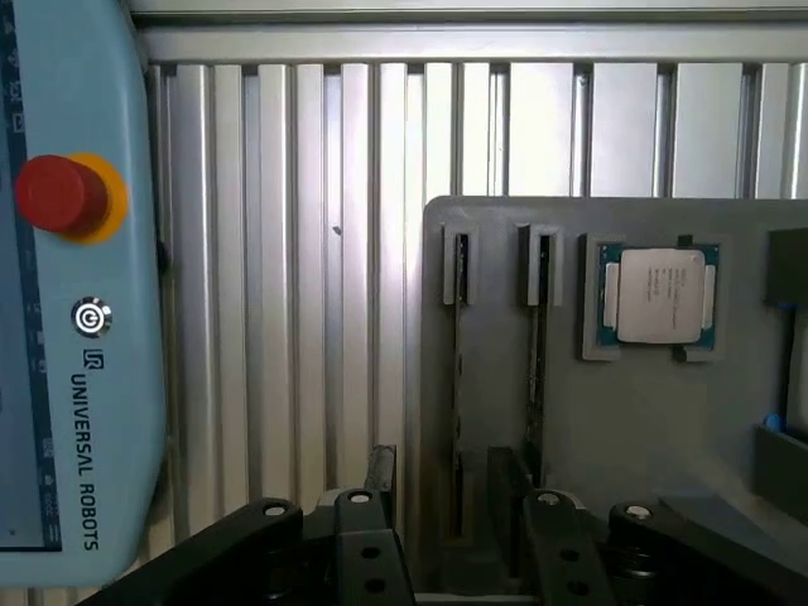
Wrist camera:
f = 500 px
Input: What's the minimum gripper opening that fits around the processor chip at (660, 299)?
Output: 3.9 centimetres.
